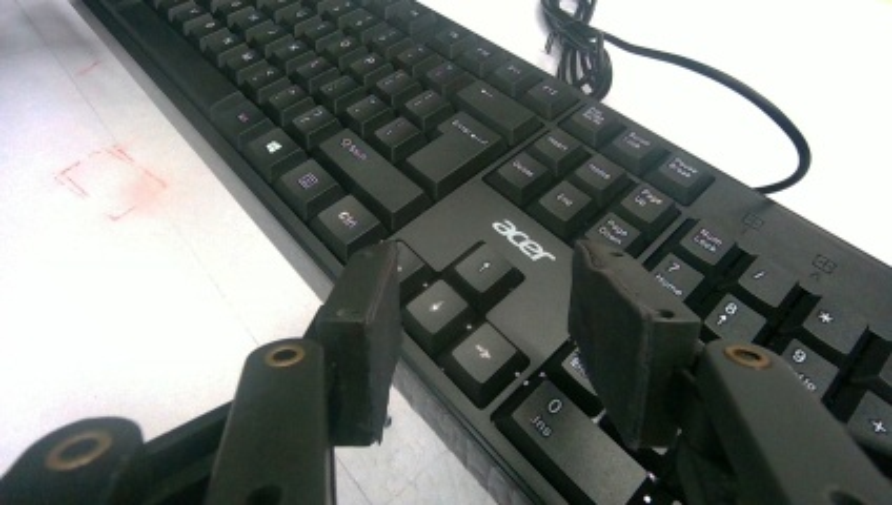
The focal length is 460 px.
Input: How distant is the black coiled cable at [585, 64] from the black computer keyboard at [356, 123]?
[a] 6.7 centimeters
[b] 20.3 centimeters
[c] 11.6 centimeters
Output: c
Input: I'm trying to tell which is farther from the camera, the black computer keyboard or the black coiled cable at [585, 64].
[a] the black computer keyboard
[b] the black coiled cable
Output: b
